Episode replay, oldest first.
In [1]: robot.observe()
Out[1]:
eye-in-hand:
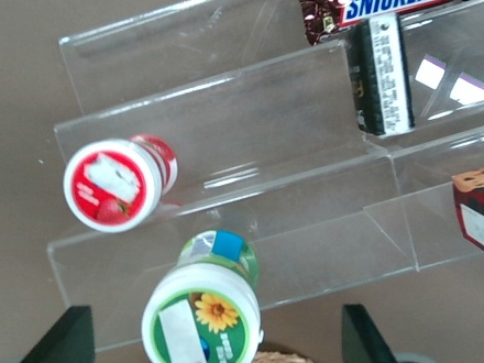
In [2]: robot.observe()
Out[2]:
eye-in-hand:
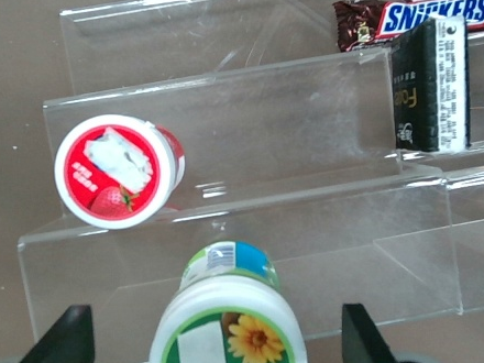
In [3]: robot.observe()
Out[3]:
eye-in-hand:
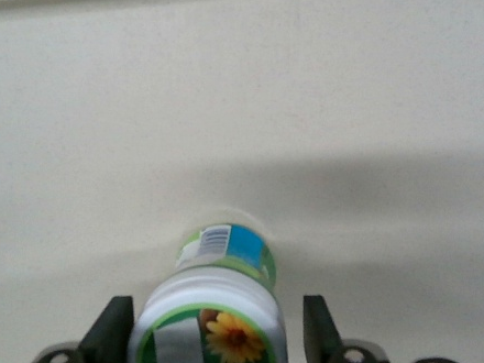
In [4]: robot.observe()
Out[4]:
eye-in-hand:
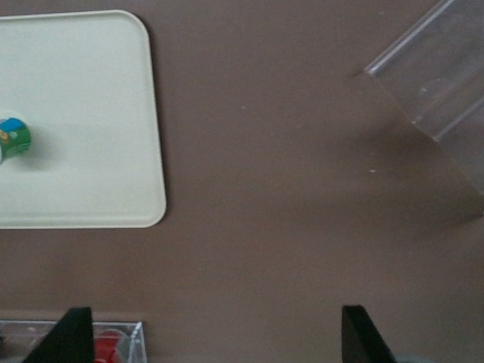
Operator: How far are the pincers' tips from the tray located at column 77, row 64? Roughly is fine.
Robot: Approx. 434 mm
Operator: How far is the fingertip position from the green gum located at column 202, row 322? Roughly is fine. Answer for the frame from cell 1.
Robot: Approx. 41 mm
